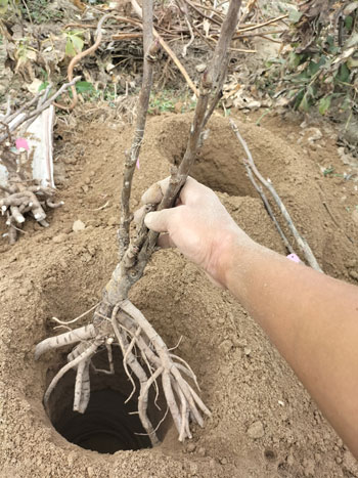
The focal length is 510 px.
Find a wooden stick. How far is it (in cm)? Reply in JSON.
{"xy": [278, 203], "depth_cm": 115.6}
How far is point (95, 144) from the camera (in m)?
1.446
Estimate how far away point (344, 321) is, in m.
0.571
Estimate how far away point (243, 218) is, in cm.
114.5
